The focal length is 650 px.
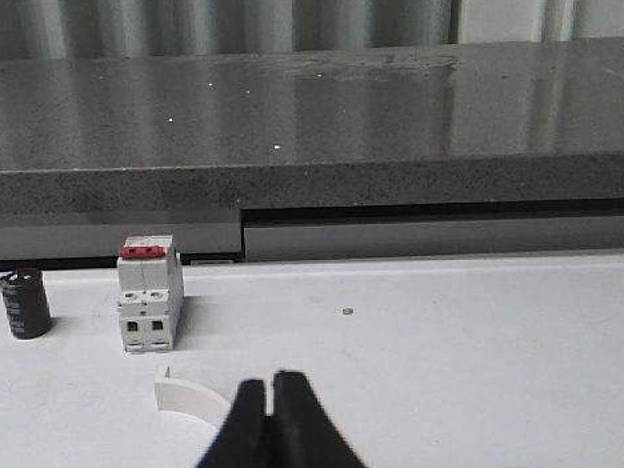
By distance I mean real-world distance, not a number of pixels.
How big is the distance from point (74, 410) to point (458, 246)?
35.7 centimetres

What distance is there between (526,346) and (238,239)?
0.255m

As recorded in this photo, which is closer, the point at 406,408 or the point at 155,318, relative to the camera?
the point at 406,408

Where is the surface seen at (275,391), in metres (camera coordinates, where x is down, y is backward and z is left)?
(0.027, -0.114, 0.006)

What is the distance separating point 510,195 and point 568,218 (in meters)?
0.070

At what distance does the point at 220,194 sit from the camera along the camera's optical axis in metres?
0.551

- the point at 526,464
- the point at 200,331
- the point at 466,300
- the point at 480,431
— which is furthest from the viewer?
the point at 466,300

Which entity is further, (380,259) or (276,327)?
(380,259)

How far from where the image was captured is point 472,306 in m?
0.522

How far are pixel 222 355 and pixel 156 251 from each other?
8.7 cm

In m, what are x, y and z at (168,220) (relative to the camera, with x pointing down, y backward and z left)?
(-0.012, -0.572, 0.126)

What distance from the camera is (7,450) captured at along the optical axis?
0.373 meters

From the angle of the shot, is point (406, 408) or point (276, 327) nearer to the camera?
point (406, 408)

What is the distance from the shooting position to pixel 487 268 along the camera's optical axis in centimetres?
57.9

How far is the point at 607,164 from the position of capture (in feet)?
1.830

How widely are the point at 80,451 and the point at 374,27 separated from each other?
102.8 centimetres

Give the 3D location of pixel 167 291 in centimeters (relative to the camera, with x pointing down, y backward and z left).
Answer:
(4.1, -45.8, 10.2)

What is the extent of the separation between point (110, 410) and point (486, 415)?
232mm

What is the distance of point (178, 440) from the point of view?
38.2cm

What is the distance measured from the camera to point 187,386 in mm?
396

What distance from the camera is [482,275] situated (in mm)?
568

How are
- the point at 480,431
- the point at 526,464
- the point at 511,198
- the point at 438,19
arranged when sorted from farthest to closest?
the point at 438,19 → the point at 511,198 → the point at 480,431 → the point at 526,464

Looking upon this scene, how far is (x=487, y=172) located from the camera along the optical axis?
555 mm
